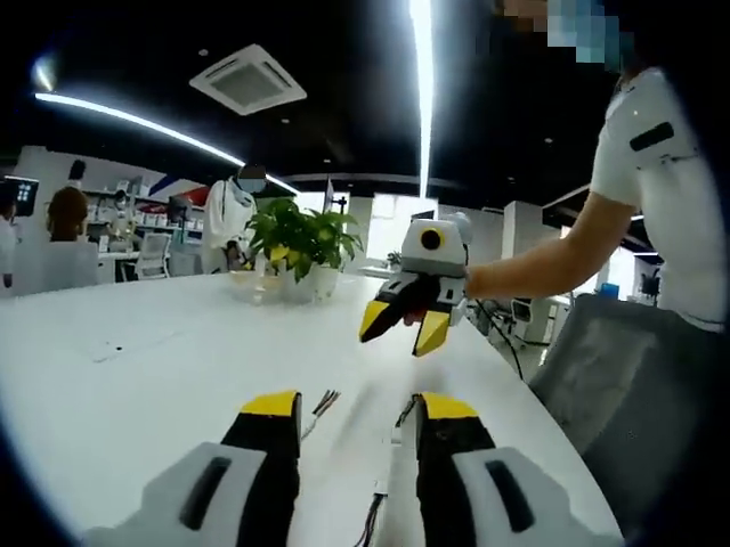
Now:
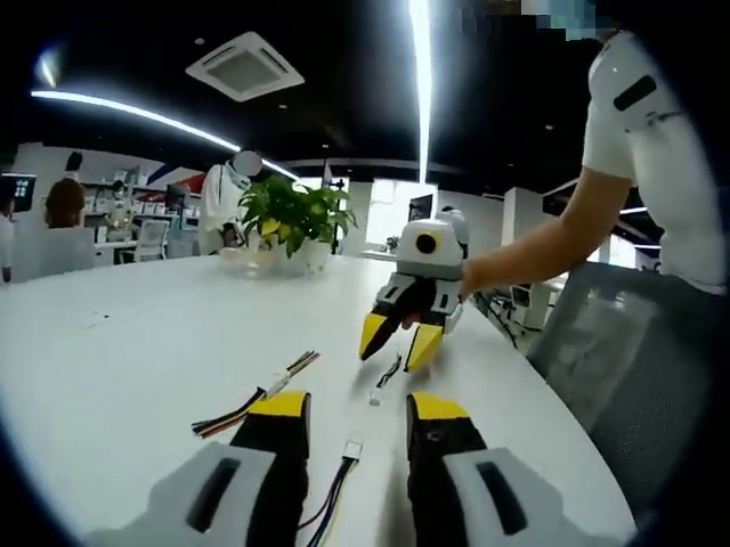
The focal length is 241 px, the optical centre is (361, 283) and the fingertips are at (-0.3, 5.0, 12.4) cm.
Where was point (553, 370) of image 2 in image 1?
[553, 399]
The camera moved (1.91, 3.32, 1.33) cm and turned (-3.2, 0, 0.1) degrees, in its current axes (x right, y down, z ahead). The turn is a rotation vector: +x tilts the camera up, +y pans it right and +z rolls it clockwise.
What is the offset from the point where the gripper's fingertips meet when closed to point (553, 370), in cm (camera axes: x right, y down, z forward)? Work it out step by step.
Same point in image 1: (553, 399)
Lens distortion: too large to triangulate
Depth ~ 21.6 cm
Right of the camera ~ 24.2 cm
Down from the camera ~ 11.0 cm
From the fingertips = (right, down, depth) - fingertips = (24.2, 11.0, 21.6) - (-0.3, 5.0, 12.4) = (24.5, 6.0, 9.2) cm
Is that point where the fingertips would close? no
